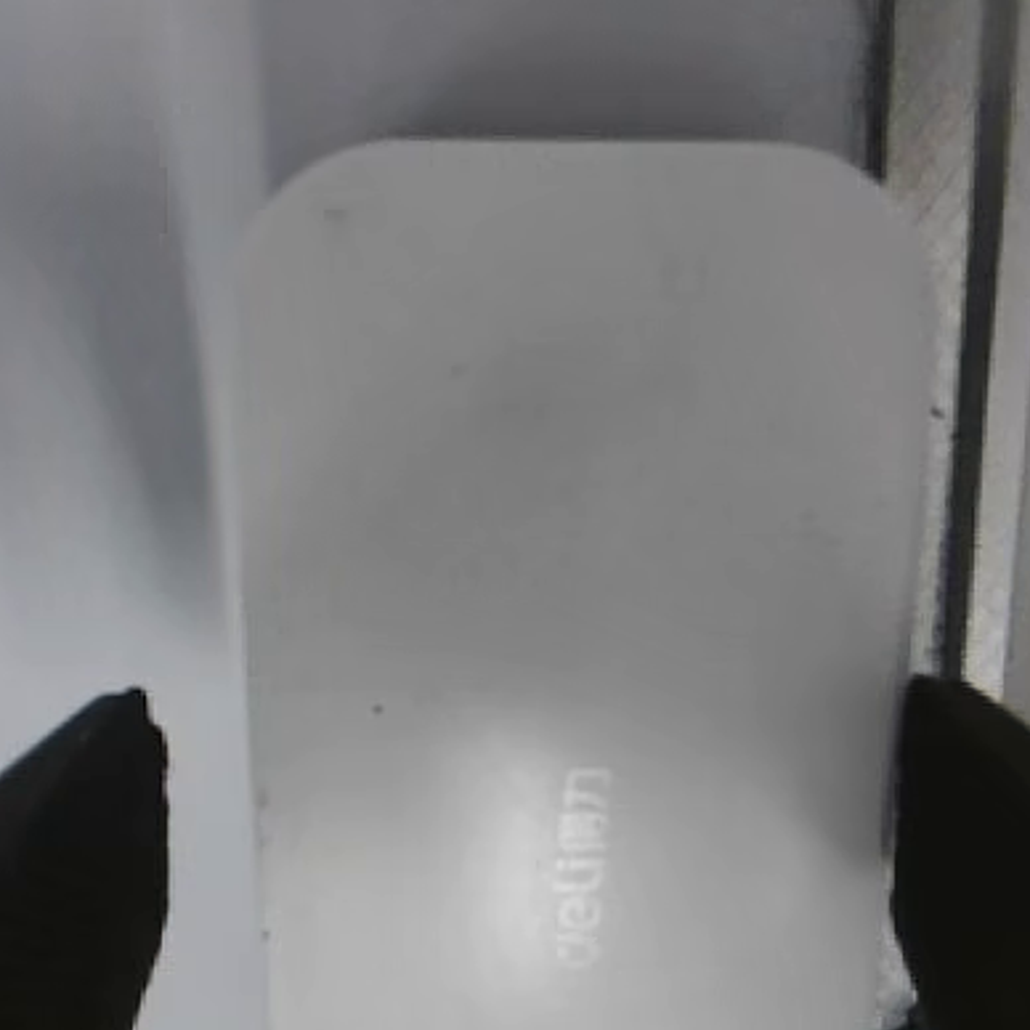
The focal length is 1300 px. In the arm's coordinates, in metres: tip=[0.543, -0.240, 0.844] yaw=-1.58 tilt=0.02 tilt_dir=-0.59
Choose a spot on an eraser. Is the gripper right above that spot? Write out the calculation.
Eraser: pixel (566, 495)
Spot straight below the gripper: (527, 738)
Error right in the picture: about 0.004 m
Error up in the picture: about 0.023 m
Picture right, in the arm's axes = (cos(yaw), sin(yaw)) = (cos(-1.58), sin(-1.58)) = (-0.009, -1.000)
Picture up, in the arm's axes = (-sin(yaw), cos(yaw)) = (1.000, -0.009)
Move = error right * picture right + error up * picture up = 0.004 * (-0.009, -1.000) + 0.023 * (1.000, -0.009) = (0.023, -0.004) m
New position = tip + move = (0.543, -0.240) + (0.023, -0.004) = (0.566, -0.244) m
Length of the move = sqrt(0.023^2 + (-0.004)^2) = 0.023 m
Lined up (within 0.02 m)? 0.023 >= 0.02, so no
